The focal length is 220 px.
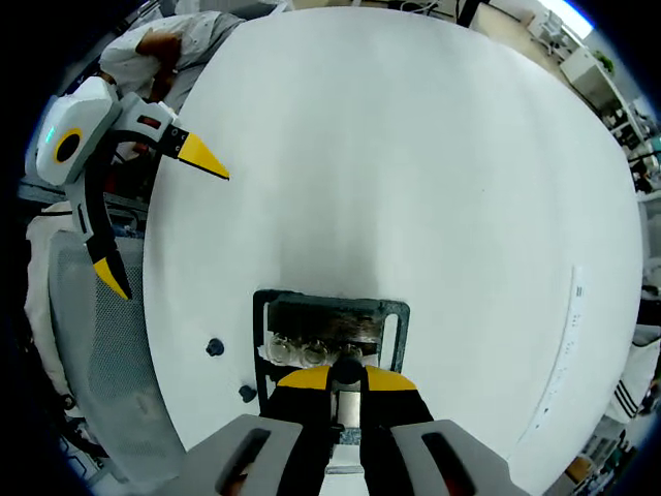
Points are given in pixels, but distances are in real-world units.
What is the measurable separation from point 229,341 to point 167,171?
0.741 ft

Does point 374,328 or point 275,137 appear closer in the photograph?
point 374,328

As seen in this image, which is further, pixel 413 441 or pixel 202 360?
pixel 202 360

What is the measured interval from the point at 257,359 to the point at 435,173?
0.245 metres

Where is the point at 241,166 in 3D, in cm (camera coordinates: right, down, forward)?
(-10.1, -9.6, 19.1)

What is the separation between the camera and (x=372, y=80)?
0.602 ft

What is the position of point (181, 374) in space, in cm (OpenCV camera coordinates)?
(-20.5, 14.5, 19.7)

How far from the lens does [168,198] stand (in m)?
0.196

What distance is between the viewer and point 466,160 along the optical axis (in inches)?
7.02

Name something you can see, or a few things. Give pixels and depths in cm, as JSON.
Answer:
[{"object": "dark stopper", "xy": [346, 370], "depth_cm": 11.3}]

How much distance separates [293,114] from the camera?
18.8 cm

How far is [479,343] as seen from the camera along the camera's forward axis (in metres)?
0.178

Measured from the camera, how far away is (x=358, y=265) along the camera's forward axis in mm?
184

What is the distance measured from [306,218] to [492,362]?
0.242 meters

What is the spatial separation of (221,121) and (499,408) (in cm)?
49.5

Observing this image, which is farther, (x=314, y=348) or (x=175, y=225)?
(x=175, y=225)

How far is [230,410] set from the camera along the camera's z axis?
193mm

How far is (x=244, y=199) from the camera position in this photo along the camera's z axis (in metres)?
0.190
